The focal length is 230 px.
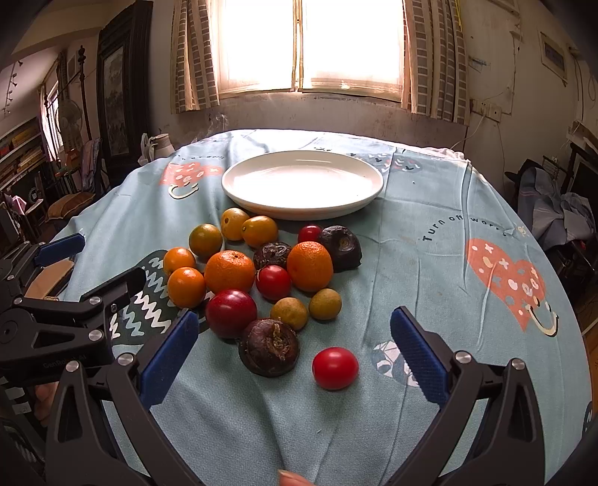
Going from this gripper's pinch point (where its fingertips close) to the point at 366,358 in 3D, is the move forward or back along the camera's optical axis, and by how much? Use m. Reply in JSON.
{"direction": "forward", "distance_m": 0.020}

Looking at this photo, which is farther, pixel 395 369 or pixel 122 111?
pixel 122 111

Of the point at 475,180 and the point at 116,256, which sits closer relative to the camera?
the point at 116,256

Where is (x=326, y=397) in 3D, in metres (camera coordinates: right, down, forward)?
(0.020, 0.103, 0.128)

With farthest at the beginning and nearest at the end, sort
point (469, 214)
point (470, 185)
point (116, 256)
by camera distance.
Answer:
point (470, 185)
point (469, 214)
point (116, 256)

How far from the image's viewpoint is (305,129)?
1.136 metres

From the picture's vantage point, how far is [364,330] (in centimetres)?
16.9

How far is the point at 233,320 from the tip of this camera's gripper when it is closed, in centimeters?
5.7

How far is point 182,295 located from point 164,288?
0.052 metres

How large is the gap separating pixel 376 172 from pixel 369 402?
0.336 m

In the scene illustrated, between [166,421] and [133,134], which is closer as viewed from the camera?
[166,421]

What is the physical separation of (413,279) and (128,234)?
38.2cm

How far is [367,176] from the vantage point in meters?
0.371

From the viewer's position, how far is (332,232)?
228mm

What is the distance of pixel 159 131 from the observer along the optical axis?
1336mm

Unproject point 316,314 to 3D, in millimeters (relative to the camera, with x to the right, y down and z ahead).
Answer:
(16, 56, 176)

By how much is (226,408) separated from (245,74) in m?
1.465

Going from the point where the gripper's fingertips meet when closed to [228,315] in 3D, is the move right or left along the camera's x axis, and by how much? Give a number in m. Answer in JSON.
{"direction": "left", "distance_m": 0.050}

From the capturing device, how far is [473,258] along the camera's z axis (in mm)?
213

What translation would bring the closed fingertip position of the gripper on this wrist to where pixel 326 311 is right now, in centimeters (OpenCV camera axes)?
(2.3, 1.6, 4.5)

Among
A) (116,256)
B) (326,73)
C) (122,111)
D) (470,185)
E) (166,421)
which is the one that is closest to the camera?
(166,421)

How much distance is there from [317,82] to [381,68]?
1.123ft

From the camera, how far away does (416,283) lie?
201 mm

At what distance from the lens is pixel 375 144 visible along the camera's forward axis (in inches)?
23.31

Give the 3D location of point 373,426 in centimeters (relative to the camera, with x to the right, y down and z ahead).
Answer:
(5.0, 11.7, 10.6)

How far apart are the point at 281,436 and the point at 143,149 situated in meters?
1.486

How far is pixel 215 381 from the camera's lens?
136 mm
